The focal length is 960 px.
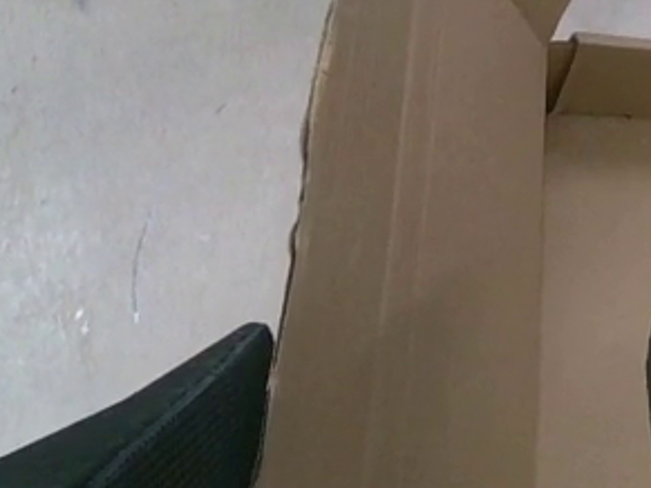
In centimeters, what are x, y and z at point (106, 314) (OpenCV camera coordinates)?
(-6.6, 2.1, 31.9)

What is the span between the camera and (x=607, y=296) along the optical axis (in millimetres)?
310

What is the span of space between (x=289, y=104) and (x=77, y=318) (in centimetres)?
9.5

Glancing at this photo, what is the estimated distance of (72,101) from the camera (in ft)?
1.107

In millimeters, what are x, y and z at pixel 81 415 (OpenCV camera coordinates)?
(-70, 50, 312)

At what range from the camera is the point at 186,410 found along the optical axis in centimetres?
11.3

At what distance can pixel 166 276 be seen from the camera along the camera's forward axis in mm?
321

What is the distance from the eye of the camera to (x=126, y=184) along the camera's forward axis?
12.97 inches

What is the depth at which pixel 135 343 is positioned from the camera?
0.317 m

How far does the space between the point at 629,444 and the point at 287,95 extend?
0.162m

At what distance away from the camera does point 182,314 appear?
12.52 inches

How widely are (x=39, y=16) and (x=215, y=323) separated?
0.403 feet

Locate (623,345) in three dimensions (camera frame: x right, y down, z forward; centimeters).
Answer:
(9.7, 3.4, 30.6)

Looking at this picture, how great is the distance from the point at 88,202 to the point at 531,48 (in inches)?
6.05

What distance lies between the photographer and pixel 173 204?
1.073 ft

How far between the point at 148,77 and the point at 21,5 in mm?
51

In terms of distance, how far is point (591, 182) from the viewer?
32.0 cm

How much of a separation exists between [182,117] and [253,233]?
4.7 cm
